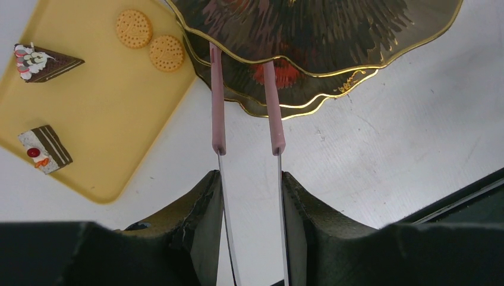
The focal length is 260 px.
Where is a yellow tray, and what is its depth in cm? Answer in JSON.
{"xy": [107, 104], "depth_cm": 37.7}
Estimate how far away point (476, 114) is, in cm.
38.1
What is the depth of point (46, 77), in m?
0.350
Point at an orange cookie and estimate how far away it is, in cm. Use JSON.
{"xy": [134, 26], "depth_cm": 34.3}
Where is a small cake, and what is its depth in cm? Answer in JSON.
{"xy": [41, 142], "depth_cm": 35.5}
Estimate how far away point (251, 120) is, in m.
0.384
